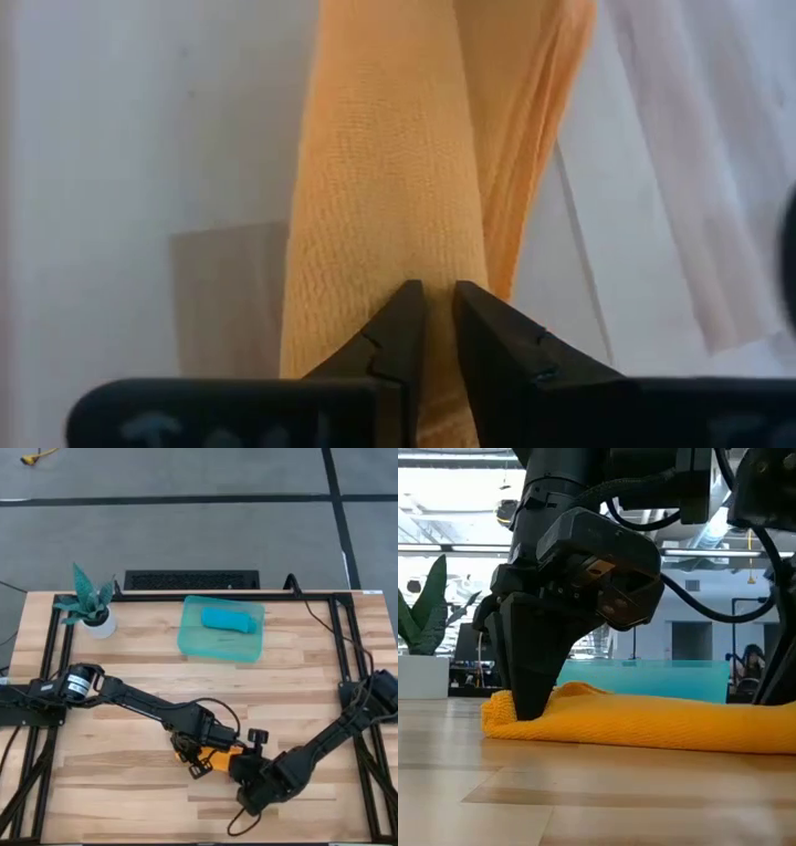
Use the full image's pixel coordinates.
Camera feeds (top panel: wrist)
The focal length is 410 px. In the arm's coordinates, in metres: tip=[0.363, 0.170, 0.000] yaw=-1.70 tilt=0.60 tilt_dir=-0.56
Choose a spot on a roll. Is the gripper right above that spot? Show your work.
Roll: pixel (429, 268)
Spot straight below the gripper: (438, 295)
Offset right in the picture ~ -0.004 m
Offset up in the picture ~ 0.008 m
Picture right, in the arm's axes = (cos(yaw), sin(yaw)) = (cos(-1.70), sin(-1.70)) = (-0.129, -0.992)
Picture up, in the arm's axes = (-sin(yaw), cos(yaw)) = (0.992, -0.129)
Move = offset right * picture right + offset up * picture up = -0.004 * (-0.129, -0.992) + 0.008 * (0.992, -0.129) = (0.008, 0.003) m
Goal = tip + move = (0.363, 0.170) + (0.008, 0.003) = (0.371, 0.173) m
Distance to move = sqrt(0.008**2 + 0.003**2) = 0.009 m
Lined up (within 0.02 m)? 0.009 < 0.02, so yes
